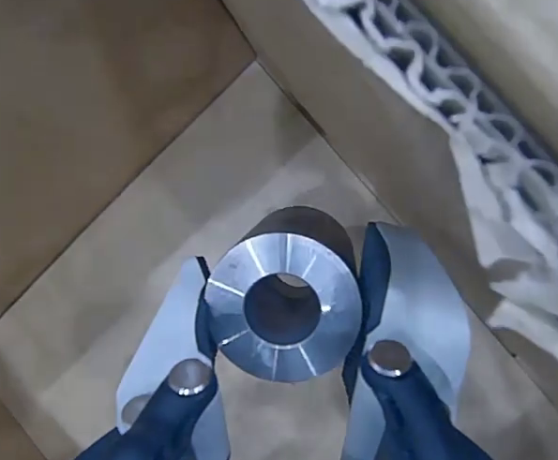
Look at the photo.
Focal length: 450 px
How far from pixel (263, 414) is pixel (284, 430)? Use metres. 0.012 m
how far is it pixel (185, 225) to pixel (171, 407)
Use metres. 0.141 m
Checking: how far is pixel (214, 324) from pixel (385, 355)? Use metres. 0.048 m
Checking: how far is pixel (315, 249) from my camera right now? Use metres. 0.110 m
Which lies at the greater depth: pixel (385, 355) or pixel (214, 324)? pixel (214, 324)
